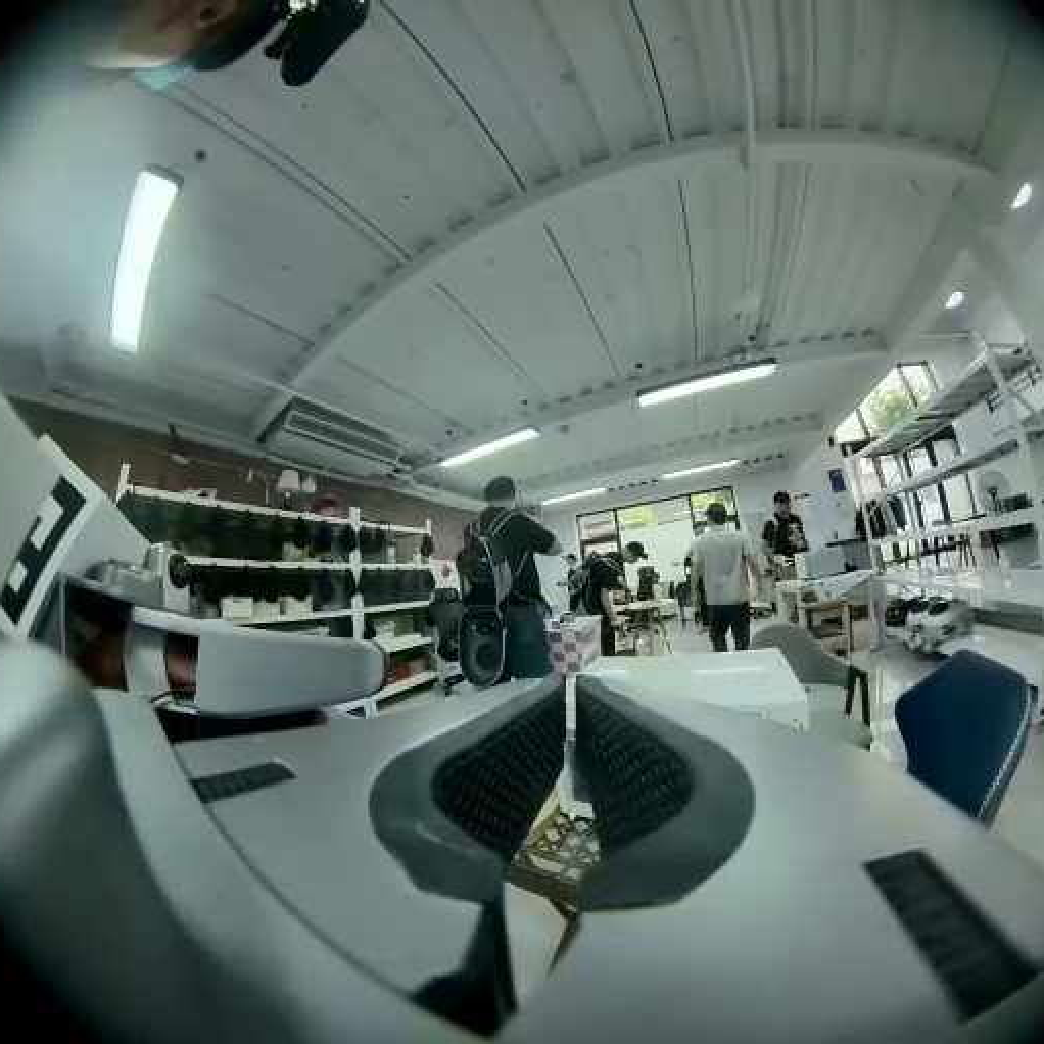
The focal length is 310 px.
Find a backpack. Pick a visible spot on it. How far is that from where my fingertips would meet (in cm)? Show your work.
Where the fingertips would meet: pixel (547, 669), depth ≈ 10.7 cm
Backpack: pixel (485, 568), depth ≈ 176.9 cm
Ahead = object depth - fingertip depth = 176.9 - 10.7 = 166.2 cm
Right of the fingertips ≈ -47.1 cm
Down from the fingertips ≈ 20.9 cm
Straight-line distance = √(ahead² + right² + down²) = √(166.2² + (-47.1)² + 20.9²) = 174.0 cm
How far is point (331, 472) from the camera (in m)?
3.049
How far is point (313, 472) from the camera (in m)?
2.843
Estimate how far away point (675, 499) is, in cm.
492.6
